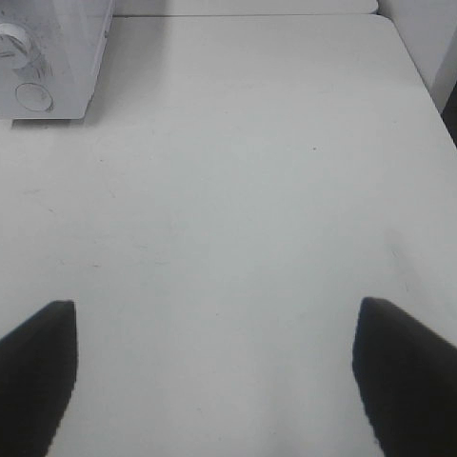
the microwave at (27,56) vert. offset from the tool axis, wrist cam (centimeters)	up: 4.7
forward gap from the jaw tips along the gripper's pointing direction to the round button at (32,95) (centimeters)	40.2
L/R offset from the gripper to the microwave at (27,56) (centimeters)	left: 16.5
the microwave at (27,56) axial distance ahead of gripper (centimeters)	36.1
